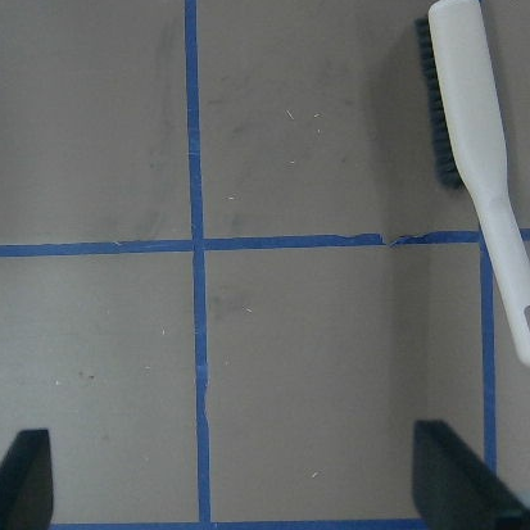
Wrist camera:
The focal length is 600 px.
lateral correction for the brush handle near (528, 317) ... right
